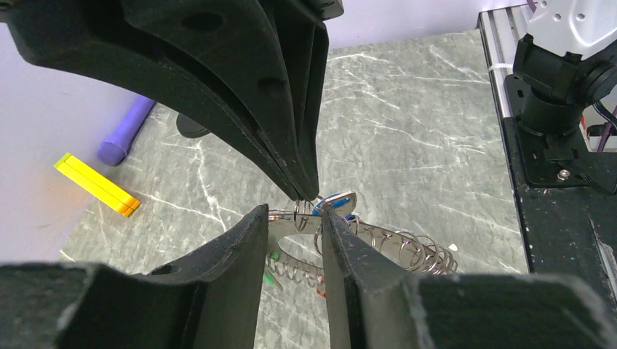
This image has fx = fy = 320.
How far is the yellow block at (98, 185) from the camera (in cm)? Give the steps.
True size ~ 14.9 cm
Endpoints: (59, 159), (134, 210)
Size in pixels = sqrt((134 - 59)**2 + (210 - 159)**2) = 91 px
Depth = focal length * true size / size in pixels = 320 * 14.9 / 91 = 52.4 cm
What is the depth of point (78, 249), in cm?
53.5
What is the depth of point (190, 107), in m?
0.098
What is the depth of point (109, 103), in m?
0.643
